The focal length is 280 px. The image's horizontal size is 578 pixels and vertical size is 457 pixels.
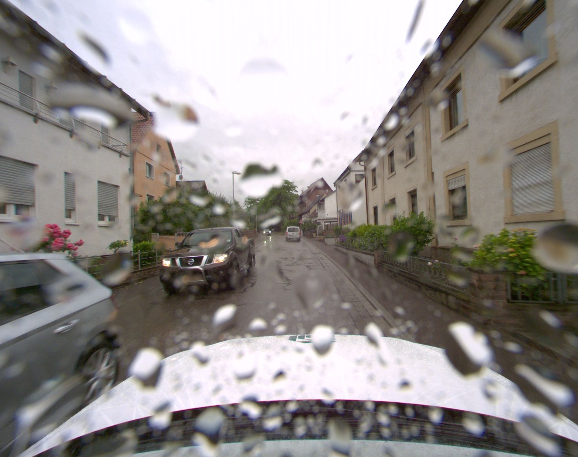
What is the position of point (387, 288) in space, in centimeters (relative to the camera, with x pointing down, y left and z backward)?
(143, -242, -672)

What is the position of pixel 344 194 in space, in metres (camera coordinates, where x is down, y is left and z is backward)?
(-3.56, -6.08, -29.83)

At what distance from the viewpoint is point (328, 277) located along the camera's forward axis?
354 inches

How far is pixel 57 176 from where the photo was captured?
8.34 metres

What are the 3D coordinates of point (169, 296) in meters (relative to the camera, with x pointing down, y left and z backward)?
(1.57, 2.76, -6.85)

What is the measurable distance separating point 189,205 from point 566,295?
60.6ft

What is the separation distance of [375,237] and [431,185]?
2992 mm

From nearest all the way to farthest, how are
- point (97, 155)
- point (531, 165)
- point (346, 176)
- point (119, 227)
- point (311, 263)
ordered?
point (531, 165) < point (97, 155) < point (119, 227) < point (311, 263) < point (346, 176)

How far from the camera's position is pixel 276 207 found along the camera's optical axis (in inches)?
3128

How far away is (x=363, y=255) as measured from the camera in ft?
36.2

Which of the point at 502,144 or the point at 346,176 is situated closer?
the point at 502,144

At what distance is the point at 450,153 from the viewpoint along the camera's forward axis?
8195 millimetres

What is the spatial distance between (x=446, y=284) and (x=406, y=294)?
3.35ft

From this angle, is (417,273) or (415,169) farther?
(415,169)

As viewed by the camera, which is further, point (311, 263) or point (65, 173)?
point (311, 263)

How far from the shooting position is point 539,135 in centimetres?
491

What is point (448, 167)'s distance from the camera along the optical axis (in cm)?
835

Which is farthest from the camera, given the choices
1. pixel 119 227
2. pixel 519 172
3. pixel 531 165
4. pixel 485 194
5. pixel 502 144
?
pixel 119 227

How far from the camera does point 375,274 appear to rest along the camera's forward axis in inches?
345

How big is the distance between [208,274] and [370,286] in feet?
13.1

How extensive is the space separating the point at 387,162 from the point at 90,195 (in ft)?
43.1

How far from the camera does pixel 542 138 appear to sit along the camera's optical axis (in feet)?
15.9

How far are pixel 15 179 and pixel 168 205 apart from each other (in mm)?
11268
